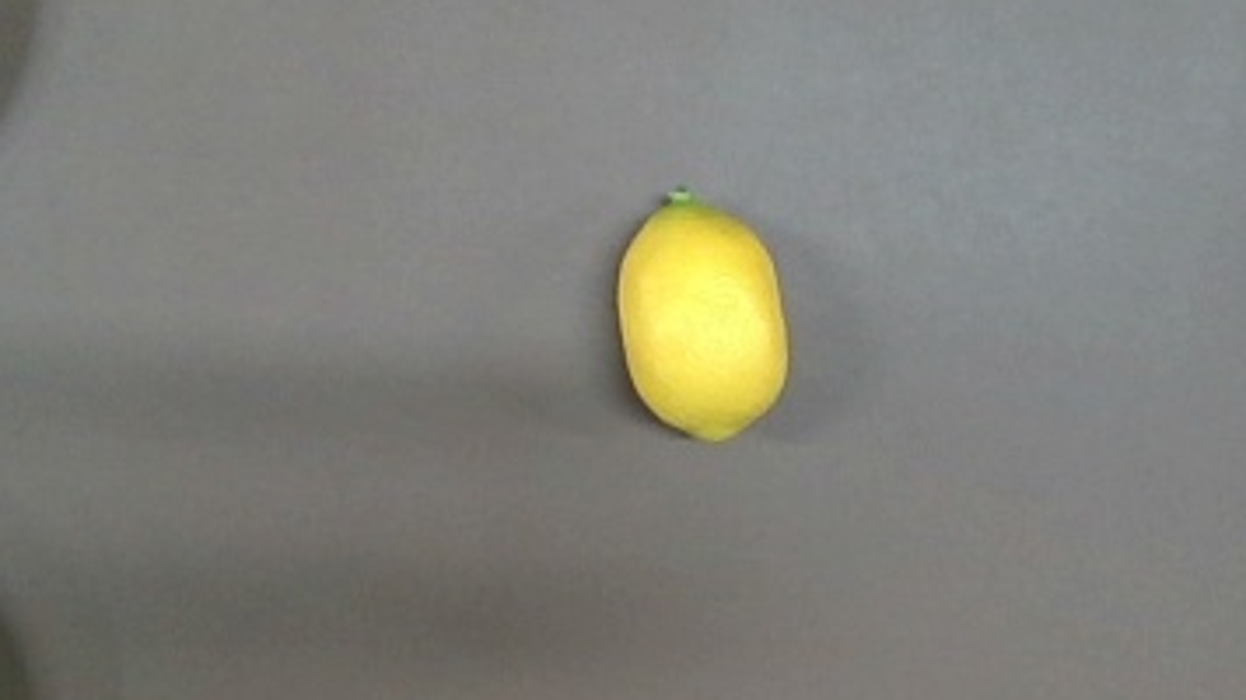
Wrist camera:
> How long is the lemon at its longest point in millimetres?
Estimated 95 mm.
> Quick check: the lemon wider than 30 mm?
yep
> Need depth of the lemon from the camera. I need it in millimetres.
Maybe 482 mm.
